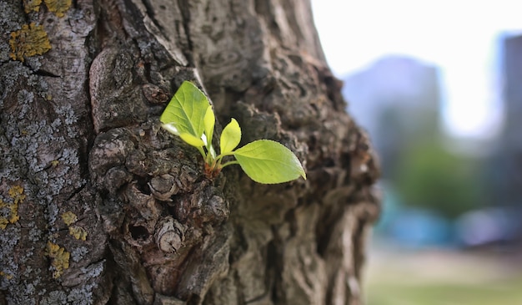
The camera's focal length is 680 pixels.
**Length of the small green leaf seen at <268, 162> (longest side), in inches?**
About 1.5 inches.

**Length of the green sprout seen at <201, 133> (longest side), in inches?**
About 3.1 inches.

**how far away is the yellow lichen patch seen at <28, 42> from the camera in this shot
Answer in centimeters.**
About 35.9 centimeters.

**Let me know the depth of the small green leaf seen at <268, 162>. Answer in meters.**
About 0.340 meters.

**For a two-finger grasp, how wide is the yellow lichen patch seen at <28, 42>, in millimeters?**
About 23 millimeters.

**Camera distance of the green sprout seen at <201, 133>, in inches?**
About 13.4 inches.

